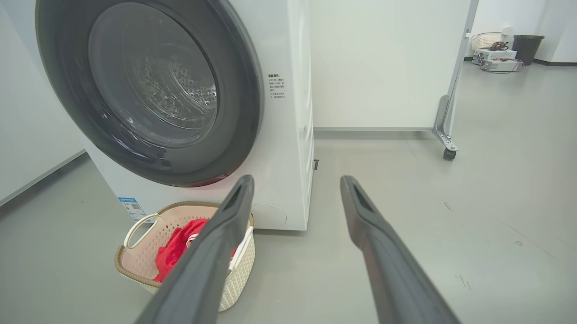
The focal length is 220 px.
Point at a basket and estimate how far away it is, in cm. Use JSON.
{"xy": [135, 258], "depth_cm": 48.0}
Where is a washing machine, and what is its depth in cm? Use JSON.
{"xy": [223, 109], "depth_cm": 39.1}
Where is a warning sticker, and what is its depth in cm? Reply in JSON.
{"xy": [131, 205], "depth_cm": 63.7}
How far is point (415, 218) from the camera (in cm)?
64.3
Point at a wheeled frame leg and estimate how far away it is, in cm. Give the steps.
Pixel: (451, 149)
Endpoints: (439, 103), (448, 159)
Apparent size = √((448 − 439)² + (159 − 103)²) = 57 px
Actual size ≈ 23.4 cm
Distance = focal length × actual size ÷ apparent size = 220 × 23.4 ÷ 57 = 90.3 cm
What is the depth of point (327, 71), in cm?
89.5
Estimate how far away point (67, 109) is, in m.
0.437
